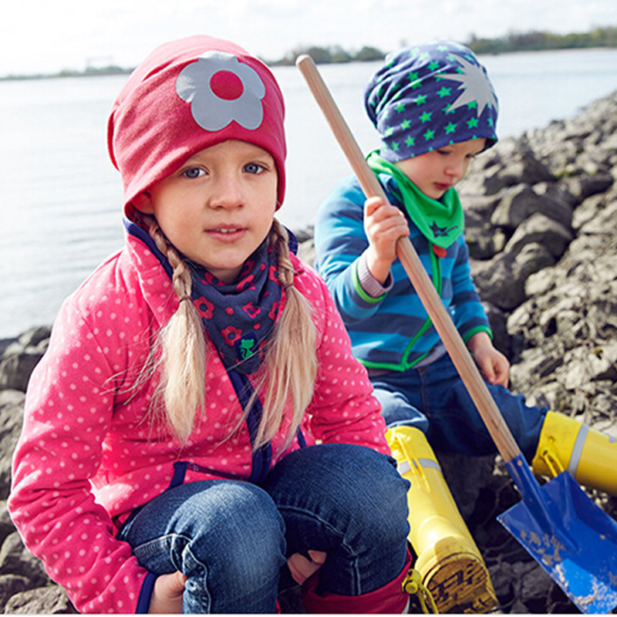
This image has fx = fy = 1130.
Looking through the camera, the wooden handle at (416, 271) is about 156cm away.
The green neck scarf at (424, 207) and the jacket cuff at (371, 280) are 23cm apart.
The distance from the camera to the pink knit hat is 124cm.
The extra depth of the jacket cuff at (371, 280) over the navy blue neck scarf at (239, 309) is 29cm.
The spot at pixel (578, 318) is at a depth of 217cm.
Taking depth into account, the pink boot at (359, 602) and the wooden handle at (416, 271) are 46cm apart.
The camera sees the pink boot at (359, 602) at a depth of 134cm.
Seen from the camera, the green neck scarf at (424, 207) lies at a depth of 176cm.
